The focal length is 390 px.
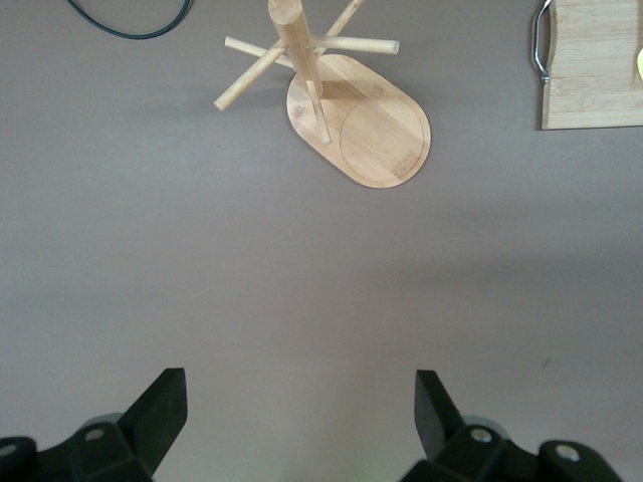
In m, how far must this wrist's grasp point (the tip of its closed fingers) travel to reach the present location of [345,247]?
0.432

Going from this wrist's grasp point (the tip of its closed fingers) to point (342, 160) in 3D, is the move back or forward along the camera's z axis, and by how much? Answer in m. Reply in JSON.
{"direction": "forward", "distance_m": 0.393}

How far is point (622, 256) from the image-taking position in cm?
57.6

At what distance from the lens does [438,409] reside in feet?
0.396

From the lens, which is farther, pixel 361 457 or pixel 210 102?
pixel 361 457

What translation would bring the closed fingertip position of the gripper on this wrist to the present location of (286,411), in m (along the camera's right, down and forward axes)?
(-0.052, 0.213, 0.480)

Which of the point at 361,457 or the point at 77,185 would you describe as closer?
the point at 77,185

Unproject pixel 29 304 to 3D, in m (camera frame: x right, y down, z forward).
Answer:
(-0.478, 0.096, 0.626)

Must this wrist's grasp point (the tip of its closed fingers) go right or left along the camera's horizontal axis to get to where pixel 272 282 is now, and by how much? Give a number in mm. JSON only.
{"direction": "left", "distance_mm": 70}

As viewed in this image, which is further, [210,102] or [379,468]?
[379,468]

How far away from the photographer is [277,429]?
651 millimetres

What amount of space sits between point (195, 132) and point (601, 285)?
2.131 feet

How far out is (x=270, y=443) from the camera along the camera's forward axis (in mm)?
656

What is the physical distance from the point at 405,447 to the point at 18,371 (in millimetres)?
661

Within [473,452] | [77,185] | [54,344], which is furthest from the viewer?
[54,344]

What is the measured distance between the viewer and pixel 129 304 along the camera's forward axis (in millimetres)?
620

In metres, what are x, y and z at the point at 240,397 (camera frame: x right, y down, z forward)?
(-0.139, 0.251, 0.643)

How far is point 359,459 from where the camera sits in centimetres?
65.5

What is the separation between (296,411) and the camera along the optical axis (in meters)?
0.643

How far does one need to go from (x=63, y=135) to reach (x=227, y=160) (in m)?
0.249

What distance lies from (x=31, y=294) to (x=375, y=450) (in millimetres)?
618

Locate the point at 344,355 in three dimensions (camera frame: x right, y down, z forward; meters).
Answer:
(0.031, 0.177, 0.622)

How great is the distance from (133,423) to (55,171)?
0.610 metres

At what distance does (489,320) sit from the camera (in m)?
0.602

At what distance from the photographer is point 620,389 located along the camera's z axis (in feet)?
2.013

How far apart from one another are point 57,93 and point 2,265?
28.6 centimetres

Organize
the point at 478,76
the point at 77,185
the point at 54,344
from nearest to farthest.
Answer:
the point at 478,76 < the point at 77,185 < the point at 54,344
